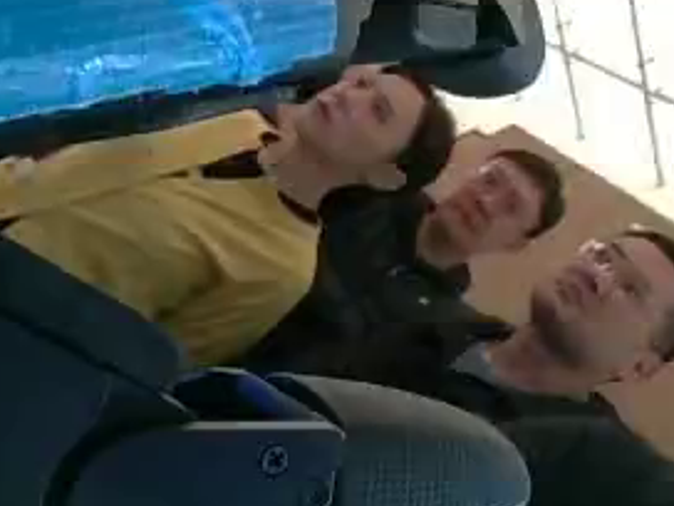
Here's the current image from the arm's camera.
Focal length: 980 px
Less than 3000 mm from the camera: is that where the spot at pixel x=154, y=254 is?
Yes
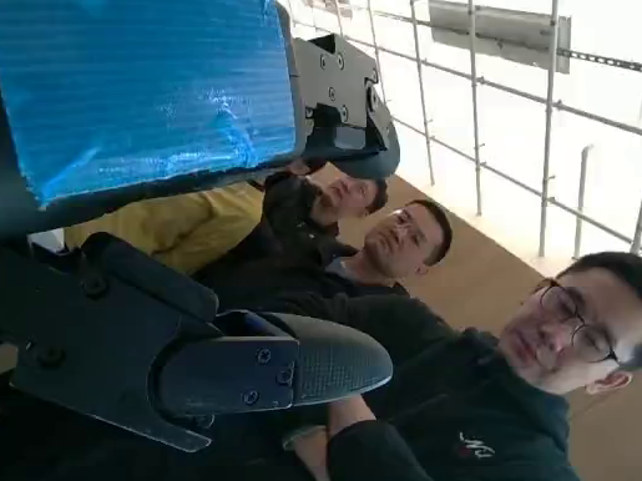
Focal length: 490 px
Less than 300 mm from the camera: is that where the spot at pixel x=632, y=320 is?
No
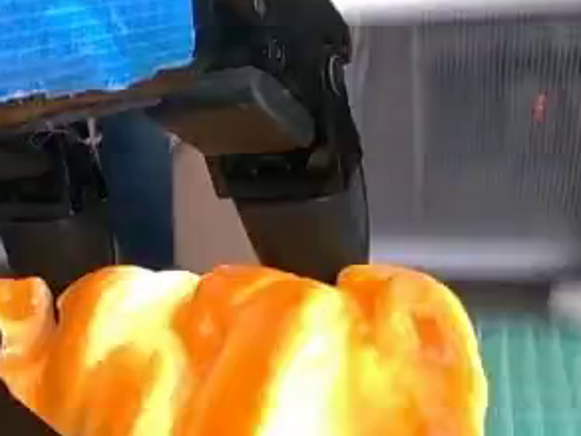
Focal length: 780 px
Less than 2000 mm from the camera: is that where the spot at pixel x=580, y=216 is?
Yes
